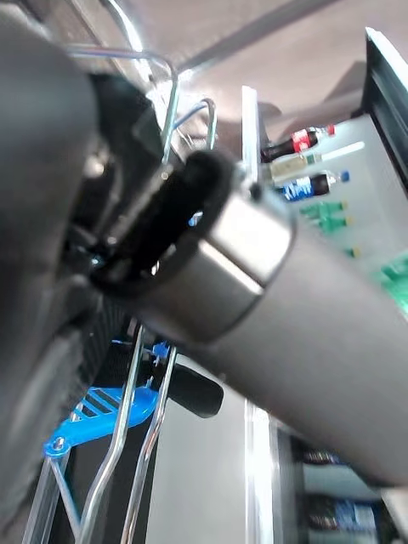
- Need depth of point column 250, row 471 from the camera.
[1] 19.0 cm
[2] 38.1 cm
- [2] 38.1 cm
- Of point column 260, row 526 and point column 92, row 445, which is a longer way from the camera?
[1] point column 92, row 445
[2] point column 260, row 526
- [1] point column 92, row 445
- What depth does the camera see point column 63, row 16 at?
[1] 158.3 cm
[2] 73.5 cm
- [2] 73.5 cm
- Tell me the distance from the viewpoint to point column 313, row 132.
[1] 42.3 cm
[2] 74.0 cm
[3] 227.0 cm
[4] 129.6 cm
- [2] 74.0 cm
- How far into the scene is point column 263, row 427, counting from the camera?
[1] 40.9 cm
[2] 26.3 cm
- [1] 40.9 cm
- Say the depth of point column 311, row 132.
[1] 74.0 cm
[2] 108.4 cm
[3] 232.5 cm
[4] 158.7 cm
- [1] 74.0 cm
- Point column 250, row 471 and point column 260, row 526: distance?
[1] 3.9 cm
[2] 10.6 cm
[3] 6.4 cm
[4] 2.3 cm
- [3] 6.4 cm
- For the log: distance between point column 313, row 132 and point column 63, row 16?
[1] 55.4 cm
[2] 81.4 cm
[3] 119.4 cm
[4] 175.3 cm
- [2] 81.4 cm
